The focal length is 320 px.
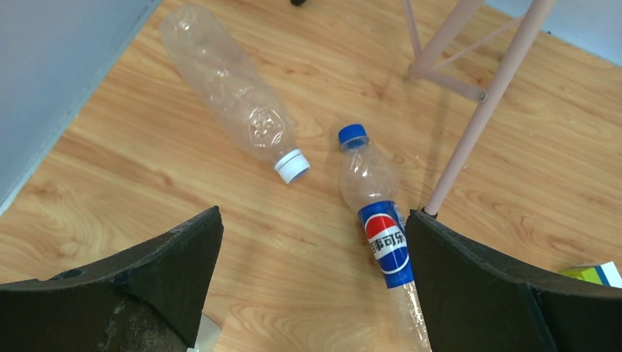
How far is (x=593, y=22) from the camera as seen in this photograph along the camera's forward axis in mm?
490

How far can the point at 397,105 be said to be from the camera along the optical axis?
0.403 meters

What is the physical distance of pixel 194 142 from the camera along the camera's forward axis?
336 mm

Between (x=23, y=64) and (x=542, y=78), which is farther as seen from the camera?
(x=542, y=78)

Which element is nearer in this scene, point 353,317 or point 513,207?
point 353,317

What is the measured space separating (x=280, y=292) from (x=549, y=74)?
19.85 inches

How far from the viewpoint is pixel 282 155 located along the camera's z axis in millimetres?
304

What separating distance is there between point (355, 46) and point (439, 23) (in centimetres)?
14.9

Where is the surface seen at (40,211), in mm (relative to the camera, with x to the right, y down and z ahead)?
(-253, 30, 287)

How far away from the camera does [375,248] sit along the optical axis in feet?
0.941

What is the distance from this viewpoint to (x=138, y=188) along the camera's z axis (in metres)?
0.311

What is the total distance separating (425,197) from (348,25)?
25.3 centimetres

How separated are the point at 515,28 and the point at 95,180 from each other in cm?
61.0

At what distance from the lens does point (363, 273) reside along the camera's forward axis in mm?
327

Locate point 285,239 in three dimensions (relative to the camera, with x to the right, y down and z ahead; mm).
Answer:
(-31, 61, 323)

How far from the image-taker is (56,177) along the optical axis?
299 millimetres

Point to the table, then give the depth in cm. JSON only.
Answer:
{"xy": [147, 182], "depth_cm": 31.4}

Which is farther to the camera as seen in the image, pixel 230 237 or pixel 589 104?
pixel 589 104
